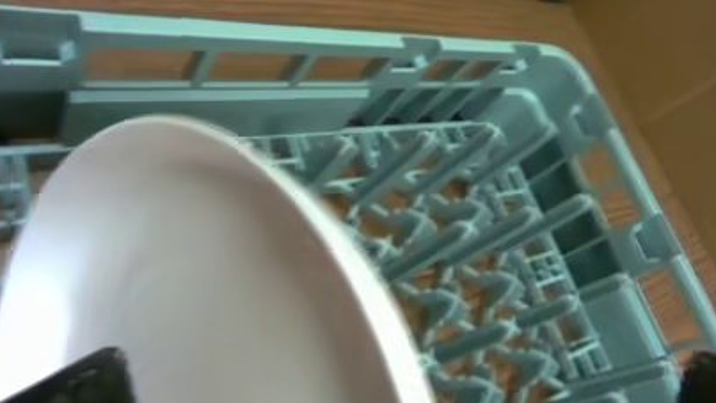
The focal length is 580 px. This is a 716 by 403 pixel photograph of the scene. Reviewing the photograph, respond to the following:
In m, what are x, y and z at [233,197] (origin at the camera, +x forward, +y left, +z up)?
(0.144, 0.030, 0.001)

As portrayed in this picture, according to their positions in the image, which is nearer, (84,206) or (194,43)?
(84,206)

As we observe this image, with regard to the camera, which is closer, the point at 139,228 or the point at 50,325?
the point at 139,228

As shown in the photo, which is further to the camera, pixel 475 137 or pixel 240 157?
pixel 475 137

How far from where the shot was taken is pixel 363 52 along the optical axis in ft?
0.971

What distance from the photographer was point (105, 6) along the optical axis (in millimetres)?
356

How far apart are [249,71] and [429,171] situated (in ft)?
0.489

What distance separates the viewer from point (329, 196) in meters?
0.353

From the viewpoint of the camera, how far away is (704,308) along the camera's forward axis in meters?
0.348

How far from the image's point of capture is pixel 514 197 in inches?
16.67

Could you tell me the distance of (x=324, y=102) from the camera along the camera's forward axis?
33.1 cm

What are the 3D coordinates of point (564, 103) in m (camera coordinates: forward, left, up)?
(0.408, -0.151, 0.071)

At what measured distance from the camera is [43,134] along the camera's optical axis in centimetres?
27.6

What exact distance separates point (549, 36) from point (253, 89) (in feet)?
1.346

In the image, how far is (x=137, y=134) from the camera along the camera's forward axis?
157mm

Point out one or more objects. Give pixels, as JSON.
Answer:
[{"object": "pale plate", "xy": [196, 315]}]

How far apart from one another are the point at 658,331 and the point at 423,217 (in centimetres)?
16.9

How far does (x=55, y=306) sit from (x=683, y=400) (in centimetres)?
18.2
